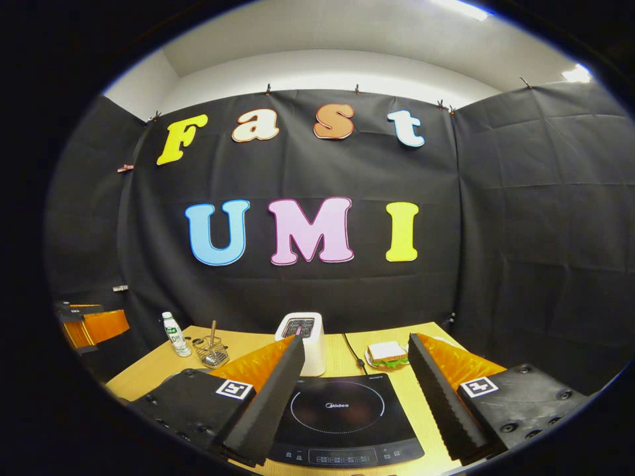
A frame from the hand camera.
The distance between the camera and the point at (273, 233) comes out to 0.948 meters.
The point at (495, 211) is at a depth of 0.734 meters.
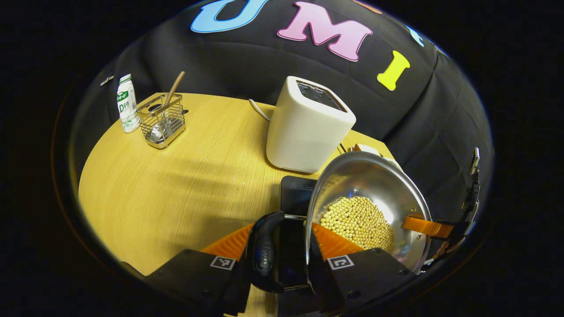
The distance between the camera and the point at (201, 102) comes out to 0.401 meters.
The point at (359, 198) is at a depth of 0.212 meters.
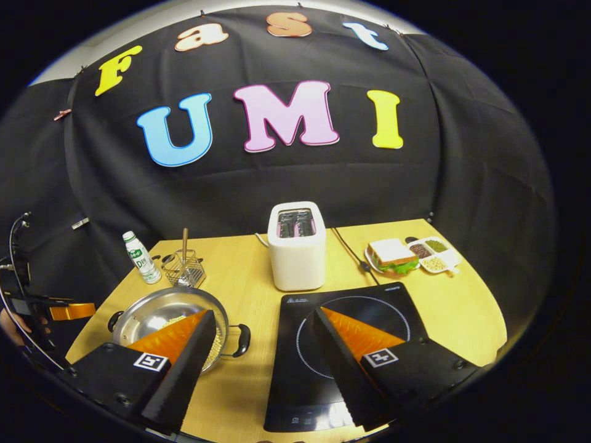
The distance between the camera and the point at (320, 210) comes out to 0.867 meters.
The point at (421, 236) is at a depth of 0.618 meters.
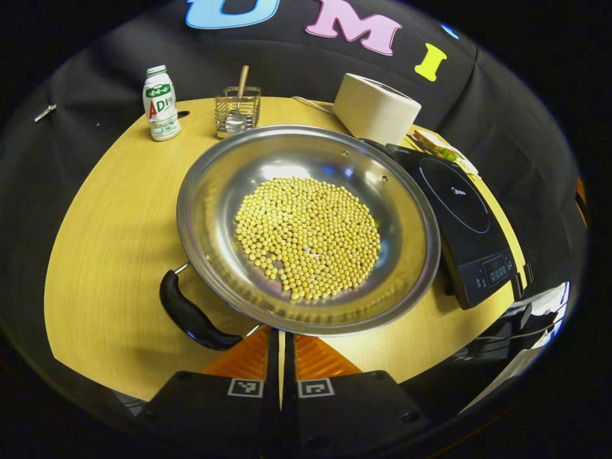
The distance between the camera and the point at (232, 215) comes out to 0.206 meters.
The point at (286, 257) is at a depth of 0.205 meters.
